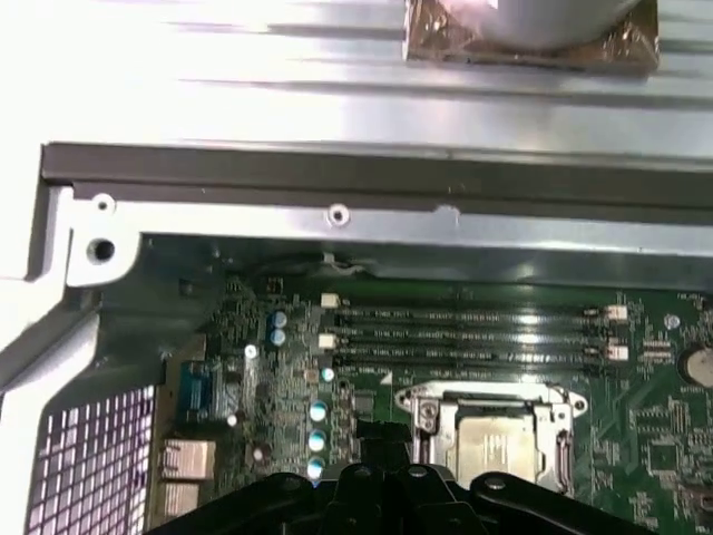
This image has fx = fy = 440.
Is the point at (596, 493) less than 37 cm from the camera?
Yep

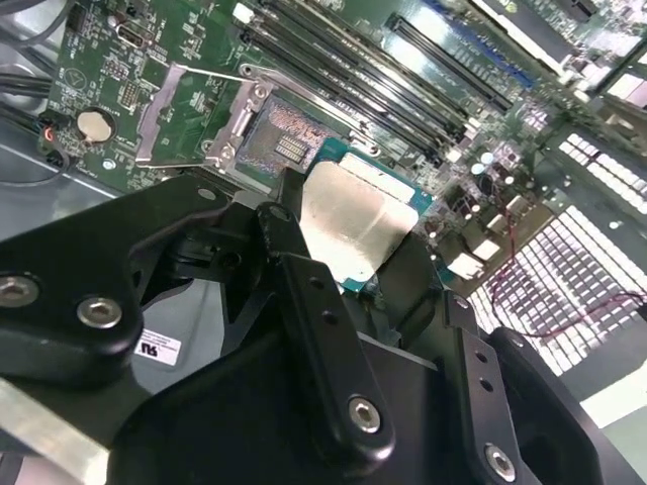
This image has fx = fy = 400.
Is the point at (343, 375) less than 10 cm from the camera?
Yep

